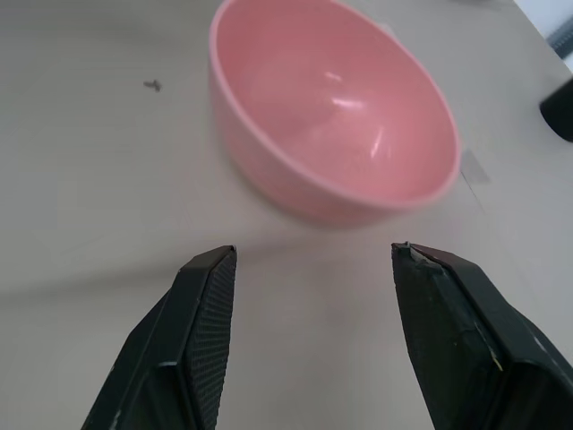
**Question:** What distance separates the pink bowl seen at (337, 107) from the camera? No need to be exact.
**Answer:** 9 inches

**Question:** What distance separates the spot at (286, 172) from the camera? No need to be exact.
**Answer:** 6 inches

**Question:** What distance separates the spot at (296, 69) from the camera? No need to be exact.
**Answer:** 9 inches

